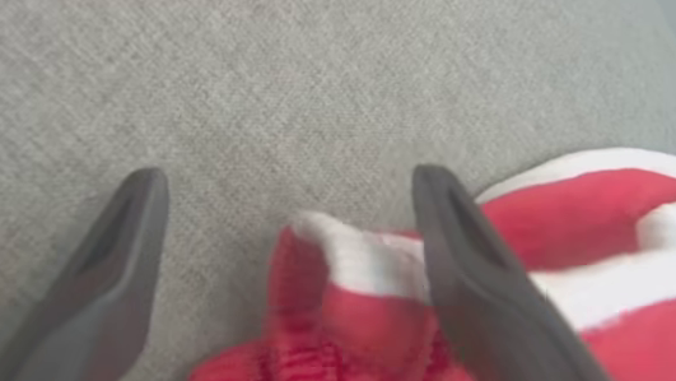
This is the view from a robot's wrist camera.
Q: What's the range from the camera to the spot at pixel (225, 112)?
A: 127mm
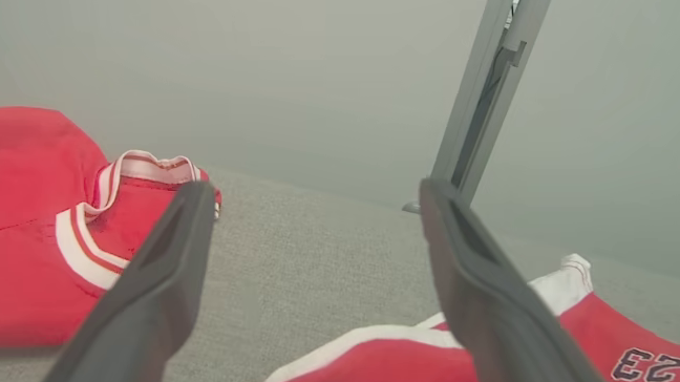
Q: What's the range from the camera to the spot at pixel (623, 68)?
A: 649mm
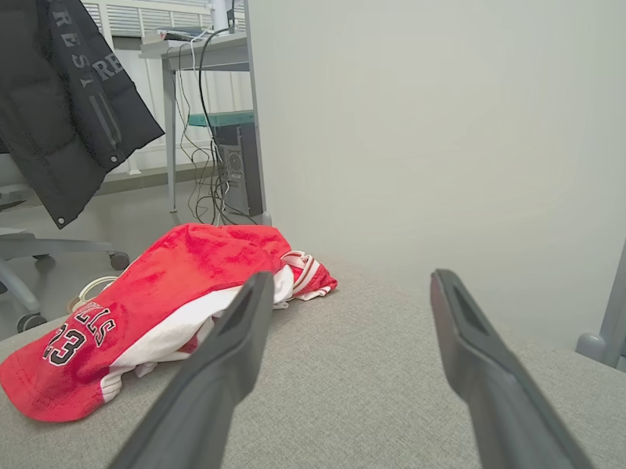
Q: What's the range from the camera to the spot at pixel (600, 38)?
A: 456mm
